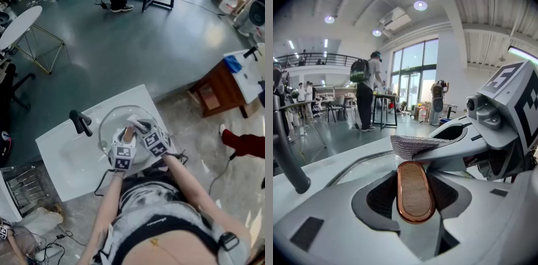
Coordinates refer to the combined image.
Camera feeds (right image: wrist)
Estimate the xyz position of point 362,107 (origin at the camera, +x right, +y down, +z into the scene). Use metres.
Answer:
(-0.803, -0.472, 1.336)

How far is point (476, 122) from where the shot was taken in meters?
0.079

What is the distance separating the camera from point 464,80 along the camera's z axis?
2.218 meters

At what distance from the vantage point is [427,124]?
8.511 ft

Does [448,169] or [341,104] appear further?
[341,104]

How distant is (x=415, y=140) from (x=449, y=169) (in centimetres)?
6.1

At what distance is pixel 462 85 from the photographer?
2317 millimetres

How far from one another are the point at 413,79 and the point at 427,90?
43.07 inches

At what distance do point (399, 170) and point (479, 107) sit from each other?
0.132m

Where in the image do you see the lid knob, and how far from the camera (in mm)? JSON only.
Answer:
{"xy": [415, 200], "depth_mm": 61}

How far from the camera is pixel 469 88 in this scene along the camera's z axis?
2.196m

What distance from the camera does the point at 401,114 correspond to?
3.847 m

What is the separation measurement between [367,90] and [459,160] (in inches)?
61.48

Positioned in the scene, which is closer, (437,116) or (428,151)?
(428,151)

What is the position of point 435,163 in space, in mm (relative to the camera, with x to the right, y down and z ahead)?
(38, 40, 92)

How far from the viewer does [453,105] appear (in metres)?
2.661

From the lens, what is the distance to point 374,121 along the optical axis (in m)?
1.963

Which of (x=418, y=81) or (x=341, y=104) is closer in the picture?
(x=341, y=104)
